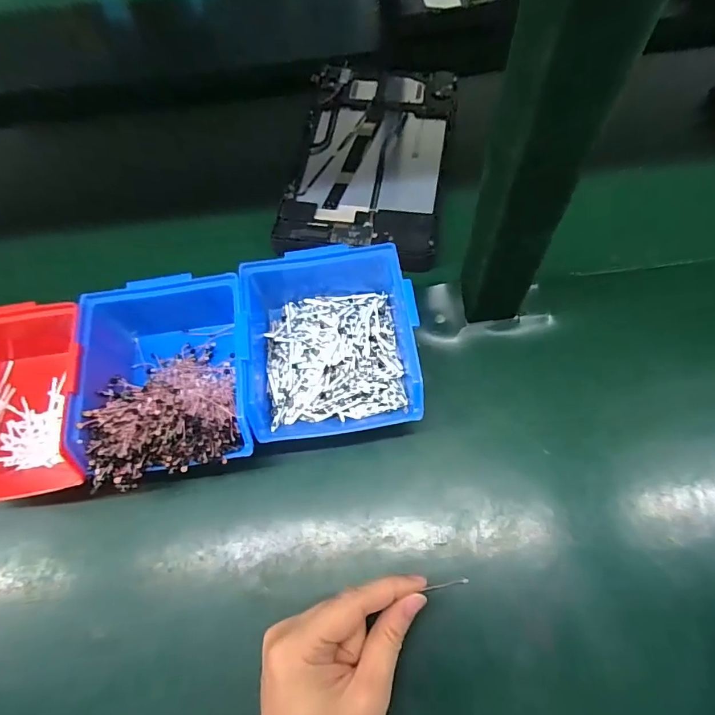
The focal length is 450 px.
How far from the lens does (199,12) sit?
3.521 ft

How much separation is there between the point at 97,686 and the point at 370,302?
1.120ft

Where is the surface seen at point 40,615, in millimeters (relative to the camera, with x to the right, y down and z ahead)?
(-227, 186, 313)

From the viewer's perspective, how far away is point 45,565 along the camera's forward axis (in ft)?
1.07

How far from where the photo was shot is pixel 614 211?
0.47 m

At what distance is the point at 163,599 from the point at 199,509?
0.212ft

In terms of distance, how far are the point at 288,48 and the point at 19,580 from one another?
123.0cm

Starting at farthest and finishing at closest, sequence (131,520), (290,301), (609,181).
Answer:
1. (609,181)
2. (290,301)
3. (131,520)

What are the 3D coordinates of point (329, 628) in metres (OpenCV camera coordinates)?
(-0.015, 0.148, 0.233)

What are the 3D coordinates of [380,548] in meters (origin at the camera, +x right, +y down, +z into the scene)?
(0.017, 0.141, 0.314)

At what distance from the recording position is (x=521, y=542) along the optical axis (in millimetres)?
309

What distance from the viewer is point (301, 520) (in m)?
0.33

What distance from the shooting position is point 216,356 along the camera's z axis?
0.38 metres

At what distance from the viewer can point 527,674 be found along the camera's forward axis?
10.81 inches

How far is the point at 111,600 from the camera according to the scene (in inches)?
12.28

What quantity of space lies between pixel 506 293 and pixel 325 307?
0.482 ft

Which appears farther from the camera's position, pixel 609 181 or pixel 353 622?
pixel 609 181

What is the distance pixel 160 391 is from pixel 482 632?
286 millimetres

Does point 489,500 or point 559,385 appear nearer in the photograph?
point 489,500

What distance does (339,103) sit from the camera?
494 millimetres

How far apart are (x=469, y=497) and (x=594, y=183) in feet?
1.16

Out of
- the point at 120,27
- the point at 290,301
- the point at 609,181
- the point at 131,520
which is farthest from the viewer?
the point at 120,27

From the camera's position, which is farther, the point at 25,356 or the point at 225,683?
the point at 25,356
